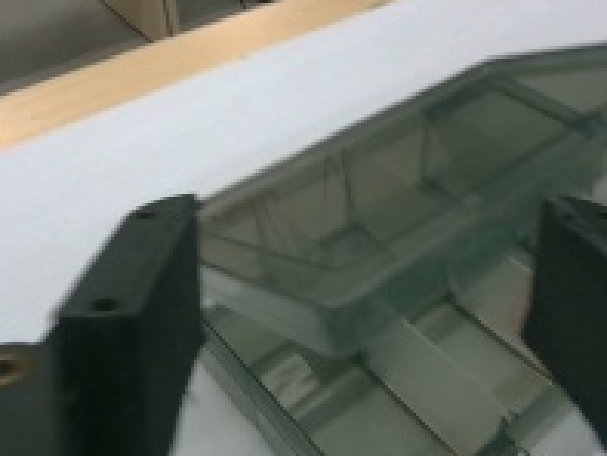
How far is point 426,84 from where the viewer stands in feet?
1.315

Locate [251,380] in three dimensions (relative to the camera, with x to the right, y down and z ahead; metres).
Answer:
(-0.018, 0.052, 0.232)

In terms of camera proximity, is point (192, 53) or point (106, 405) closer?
point (106, 405)

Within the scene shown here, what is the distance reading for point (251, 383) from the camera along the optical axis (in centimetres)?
23.3

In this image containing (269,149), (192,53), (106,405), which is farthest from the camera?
(192,53)

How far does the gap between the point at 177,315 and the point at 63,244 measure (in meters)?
0.275

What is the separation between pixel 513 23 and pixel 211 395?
1.059 feet

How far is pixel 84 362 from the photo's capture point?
73 mm

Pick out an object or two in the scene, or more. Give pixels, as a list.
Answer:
- lid [463, 164]

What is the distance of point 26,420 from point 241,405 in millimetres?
191

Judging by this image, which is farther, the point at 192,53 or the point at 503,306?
the point at 192,53

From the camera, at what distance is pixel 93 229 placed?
0.346 m

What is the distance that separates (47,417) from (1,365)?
1.2 centimetres

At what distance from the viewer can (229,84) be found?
43.5 centimetres

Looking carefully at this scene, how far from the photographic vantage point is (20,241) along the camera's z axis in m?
0.348

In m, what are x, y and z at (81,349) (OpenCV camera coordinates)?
(-0.024, 0.013, 0.072)

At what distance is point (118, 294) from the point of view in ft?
0.246

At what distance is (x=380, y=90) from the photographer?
0.402m
